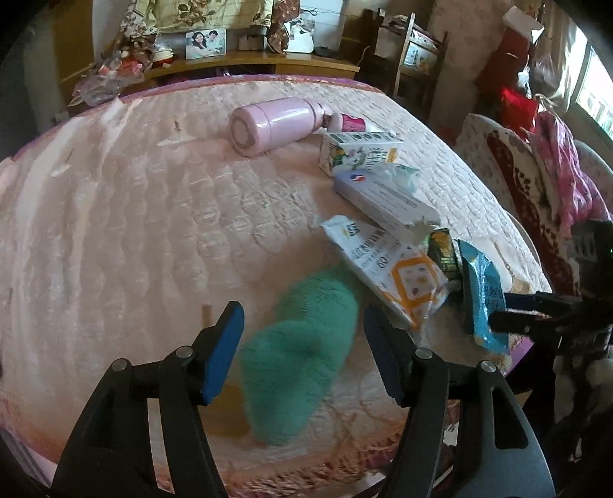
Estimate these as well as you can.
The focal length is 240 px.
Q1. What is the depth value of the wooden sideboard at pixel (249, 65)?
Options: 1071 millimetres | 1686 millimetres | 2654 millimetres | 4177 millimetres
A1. 1071 millimetres

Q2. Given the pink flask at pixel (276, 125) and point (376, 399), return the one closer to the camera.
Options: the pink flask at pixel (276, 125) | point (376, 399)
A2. point (376, 399)

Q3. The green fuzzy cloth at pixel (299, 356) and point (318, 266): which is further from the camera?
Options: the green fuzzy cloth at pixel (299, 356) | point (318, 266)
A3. point (318, 266)

